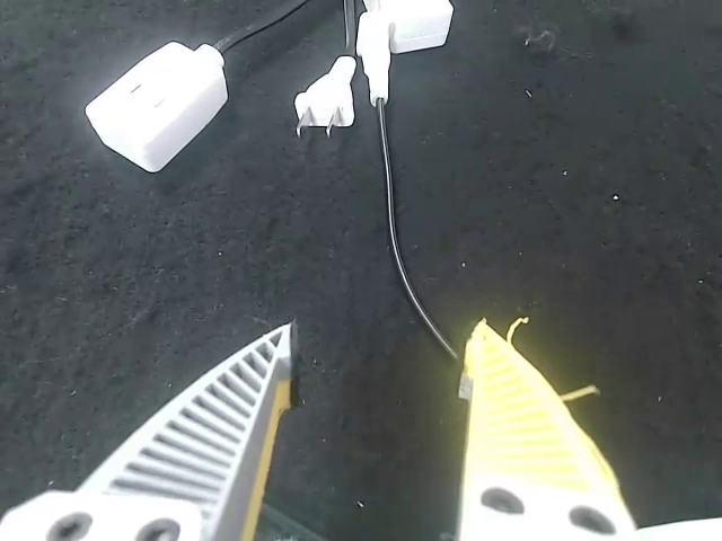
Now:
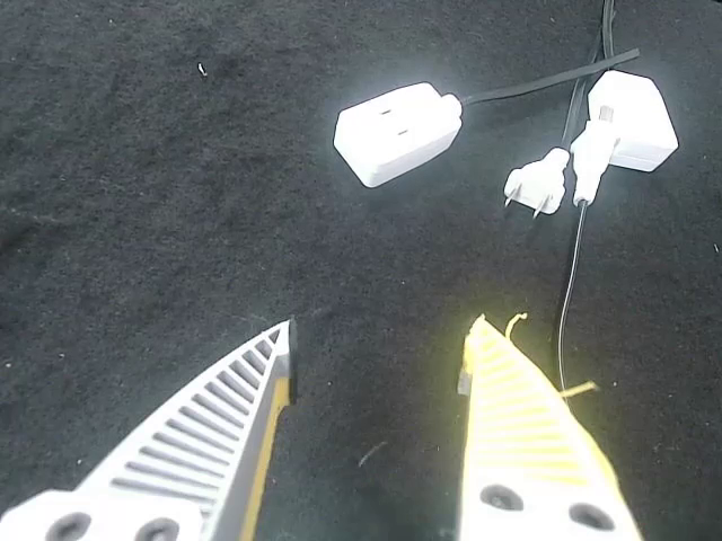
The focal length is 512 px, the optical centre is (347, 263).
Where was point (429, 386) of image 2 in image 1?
hidden
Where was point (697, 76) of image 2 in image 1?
out of view
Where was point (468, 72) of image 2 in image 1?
[230, 14]
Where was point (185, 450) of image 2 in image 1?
on the gripper
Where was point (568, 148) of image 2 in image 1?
[353, 53]
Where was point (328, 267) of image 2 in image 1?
[136, 270]
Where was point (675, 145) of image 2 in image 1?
[451, 8]
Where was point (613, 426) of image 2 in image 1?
[470, 305]
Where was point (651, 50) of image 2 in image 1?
out of view
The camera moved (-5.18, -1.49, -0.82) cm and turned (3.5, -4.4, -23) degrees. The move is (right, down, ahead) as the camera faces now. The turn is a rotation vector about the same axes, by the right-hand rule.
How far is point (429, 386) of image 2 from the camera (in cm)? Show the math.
Same point in image 1: hidden, so can't triangulate
Depth by eye ≈ 18.5 cm
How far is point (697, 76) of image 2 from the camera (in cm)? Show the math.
Same point in image 1: out of view, so can't triangulate
Depth by eye ≈ 30.7 cm
